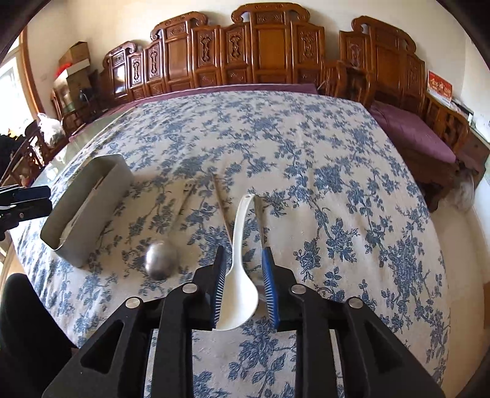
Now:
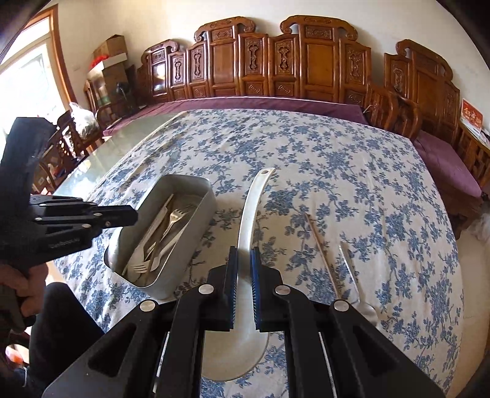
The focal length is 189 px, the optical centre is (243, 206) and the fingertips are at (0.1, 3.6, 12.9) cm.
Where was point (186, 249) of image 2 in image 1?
[95, 219]
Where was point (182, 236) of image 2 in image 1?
[87, 206]
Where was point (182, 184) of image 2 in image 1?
[108, 165]
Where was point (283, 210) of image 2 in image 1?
[190, 173]
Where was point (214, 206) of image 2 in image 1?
[129, 179]
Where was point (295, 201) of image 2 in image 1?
[204, 164]
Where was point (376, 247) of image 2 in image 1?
[297, 200]
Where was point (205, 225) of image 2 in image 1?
[118, 197]
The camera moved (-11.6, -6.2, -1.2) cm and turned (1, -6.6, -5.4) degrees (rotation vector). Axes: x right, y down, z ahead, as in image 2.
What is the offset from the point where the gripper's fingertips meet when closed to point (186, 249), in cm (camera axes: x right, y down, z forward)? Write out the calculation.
Same point in image 1: (95, 219)
Lens distortion: too large to triangulate
Depth ≈ 25.8 cm
Right of the camera ≈ -8.2 cm
Down from the camera ≈ 6.2 cm
From the fingertips = (right, down, depth) - fingertips = (-8.2, 6.2, 25.8) - (0.1, 3.6, 12.9) = (-8.3, 2.6, 12.9) cm
Is that point where the fingertips would close? no
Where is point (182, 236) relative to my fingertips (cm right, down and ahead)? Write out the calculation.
Same point in image 1: (87, 206)
Lens distortion: too large to triangulate
Depth ≈ 24.5 cm
Right of the camera ≈ -8.3 cm
Down from the camera ≈ 4.0 cm
From the fingertips = (right, down, depth) - fingertips = (-8.3, 4.0, 24.5) - (0.1, 3.6, 12.9) = (-8.4, 0.4, 11.6) cm
Is that point where the fingertips would close? no
